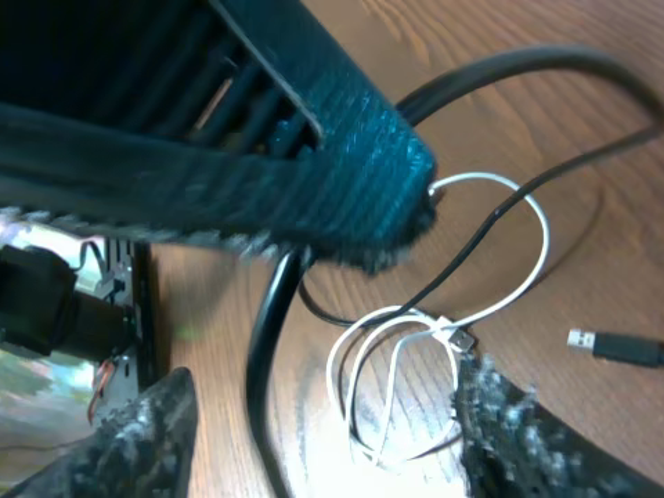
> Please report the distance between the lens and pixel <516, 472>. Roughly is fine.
~3 in
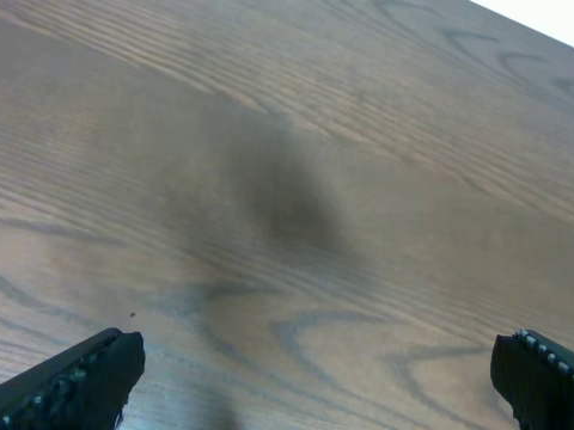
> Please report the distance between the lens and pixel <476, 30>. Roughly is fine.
~22 in
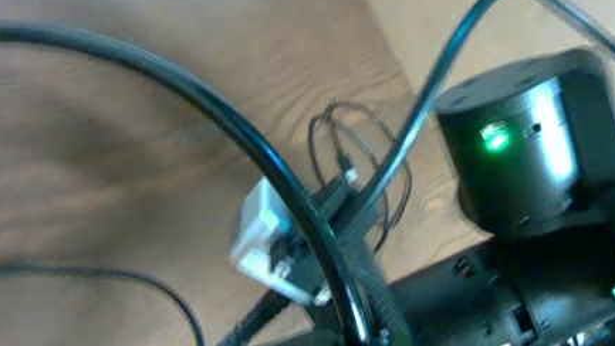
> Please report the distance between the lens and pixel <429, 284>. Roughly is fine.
~8 in
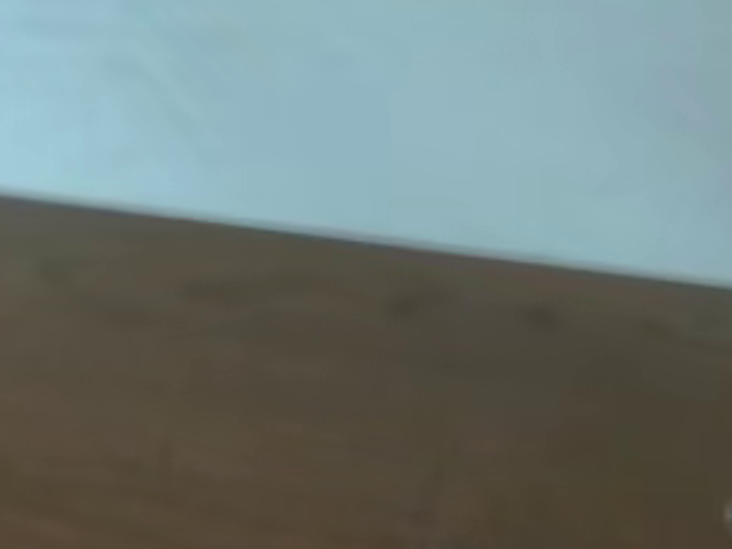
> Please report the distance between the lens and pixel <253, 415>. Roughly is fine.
~18 in
